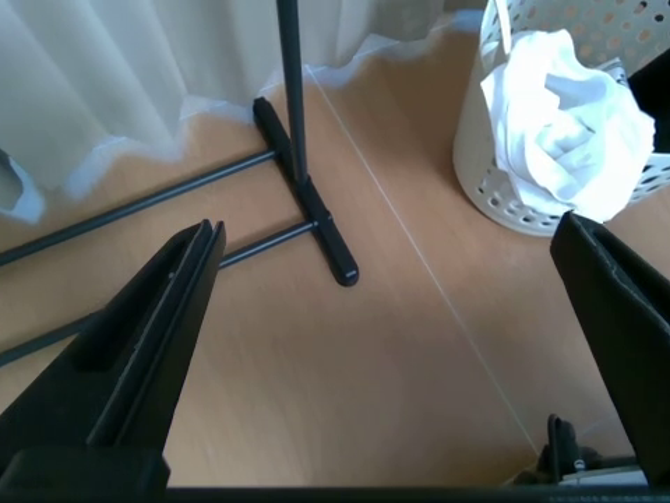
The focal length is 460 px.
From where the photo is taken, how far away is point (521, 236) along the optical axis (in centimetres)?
83.9

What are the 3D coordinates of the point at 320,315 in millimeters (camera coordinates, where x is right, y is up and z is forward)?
(-24, -107, 776)

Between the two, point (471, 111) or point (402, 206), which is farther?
point (402, 206)

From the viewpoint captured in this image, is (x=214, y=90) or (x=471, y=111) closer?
(x=471, y=111)

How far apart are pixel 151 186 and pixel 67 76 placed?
22.1cm

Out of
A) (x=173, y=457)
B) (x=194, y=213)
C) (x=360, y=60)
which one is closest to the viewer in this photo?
(x=173, y=457)

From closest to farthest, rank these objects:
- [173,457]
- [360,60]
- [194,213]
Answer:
[173,457]
[194,213]
[360,60]

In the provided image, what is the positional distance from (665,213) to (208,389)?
0.908 meters

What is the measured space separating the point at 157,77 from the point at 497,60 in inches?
21.50

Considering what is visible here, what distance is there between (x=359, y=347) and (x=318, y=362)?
71 millimetres

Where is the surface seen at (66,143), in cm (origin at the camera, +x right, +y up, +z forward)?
(-45.2, 18.3, 78.5)

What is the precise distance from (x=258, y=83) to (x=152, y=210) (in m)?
0.308

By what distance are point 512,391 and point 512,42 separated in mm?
527

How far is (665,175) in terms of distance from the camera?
0.588 meters

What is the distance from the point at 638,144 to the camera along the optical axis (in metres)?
0.501

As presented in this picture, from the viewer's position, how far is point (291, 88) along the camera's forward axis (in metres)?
0.592

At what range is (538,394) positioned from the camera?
73.6 centimetres

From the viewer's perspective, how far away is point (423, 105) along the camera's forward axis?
94.5 cm

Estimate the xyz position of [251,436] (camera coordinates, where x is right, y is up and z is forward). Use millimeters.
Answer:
(-126, -283, 703)

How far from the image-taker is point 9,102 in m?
0.661

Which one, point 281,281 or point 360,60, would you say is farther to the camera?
point 360,60

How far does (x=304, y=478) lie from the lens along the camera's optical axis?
0.675 meters

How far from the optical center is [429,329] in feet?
2.531
